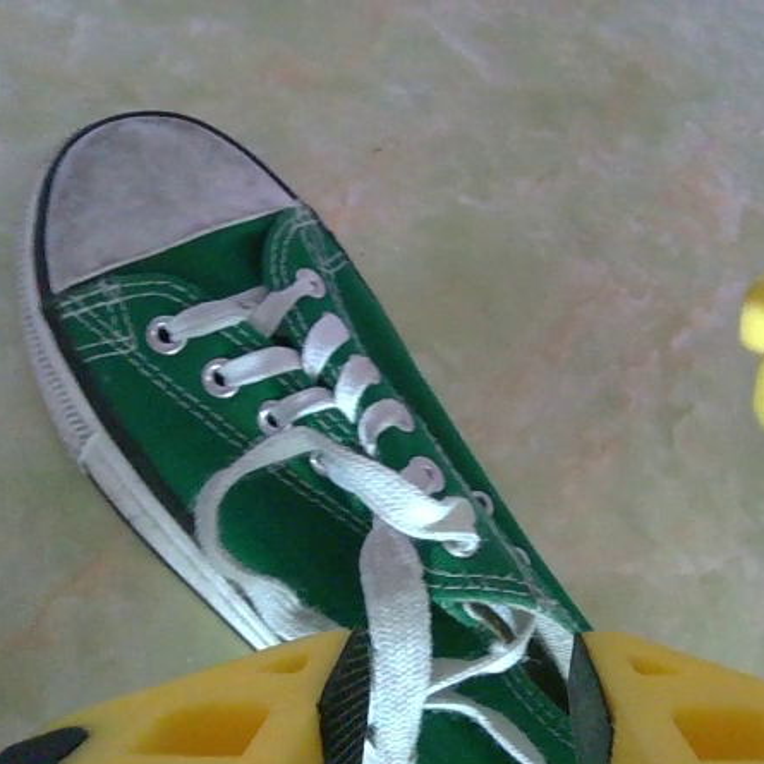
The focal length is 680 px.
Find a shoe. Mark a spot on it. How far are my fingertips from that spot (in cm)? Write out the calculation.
Where the fingertips would meet: at (469, 622), depth ~ 9.5 cm
Shoe: at (172, 395), depth ~ 16.7 cm
Ahead = object depth - fingertip depth = 16.7 - 9.5 = 7.2 cm
Right of the fingertips ~ -7.3 cm
Down from the fingertips ~ -3.4 cm
Total distance = sqrt(ahead**2 + right**2 + down**2) = sqrt(7.2**2 + (-7.3)**2 + (-3.4)**2) = 10.8 cm
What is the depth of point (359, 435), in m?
0.161
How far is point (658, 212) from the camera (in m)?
0.330
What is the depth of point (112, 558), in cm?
17.1
